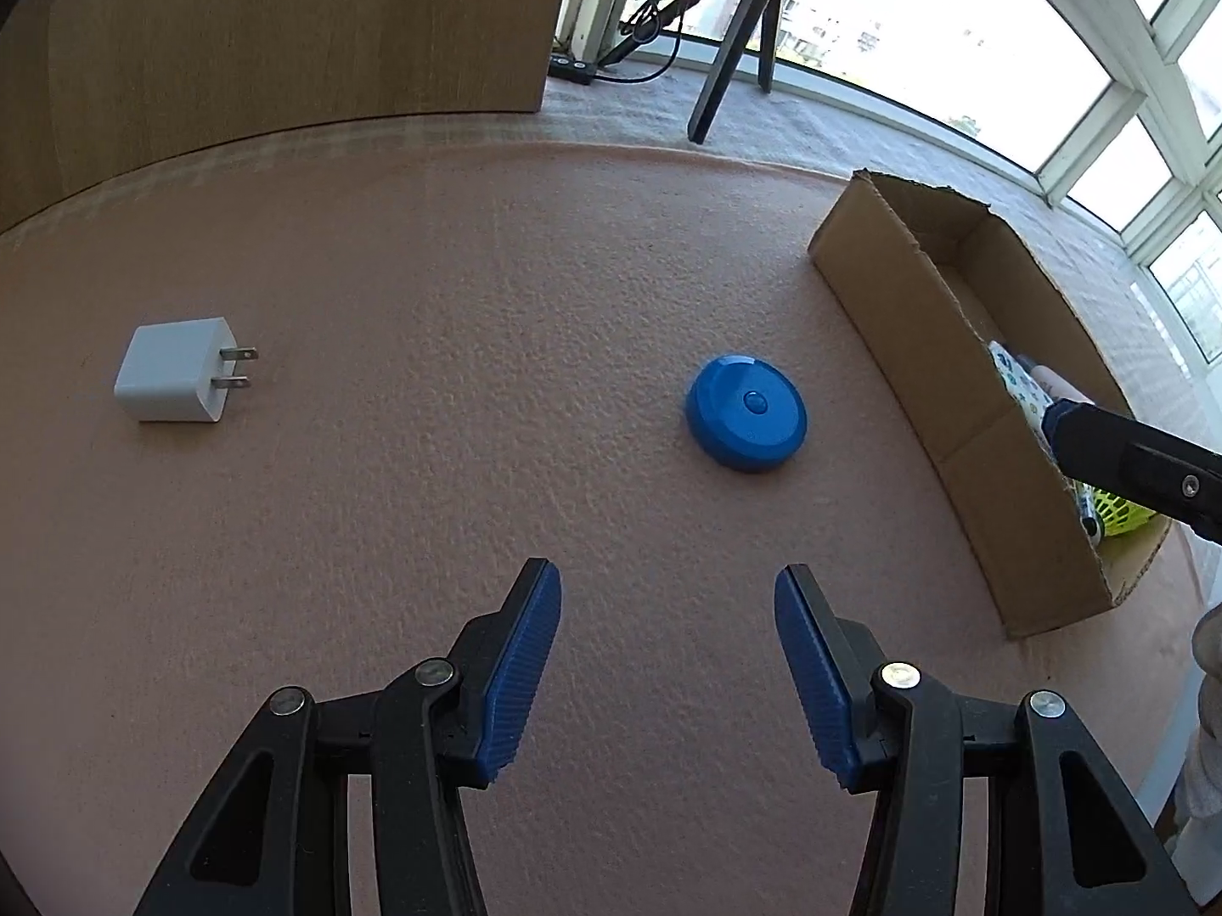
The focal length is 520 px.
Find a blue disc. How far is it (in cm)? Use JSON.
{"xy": [747, 416], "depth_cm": 20.1}
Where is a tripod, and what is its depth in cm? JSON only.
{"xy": [757, 9], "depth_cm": 28.5}
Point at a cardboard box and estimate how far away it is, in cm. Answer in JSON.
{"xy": [931, 278], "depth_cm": 21.6}
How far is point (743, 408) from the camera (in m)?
0.202
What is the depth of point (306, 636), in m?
0.123
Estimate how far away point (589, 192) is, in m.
0.262
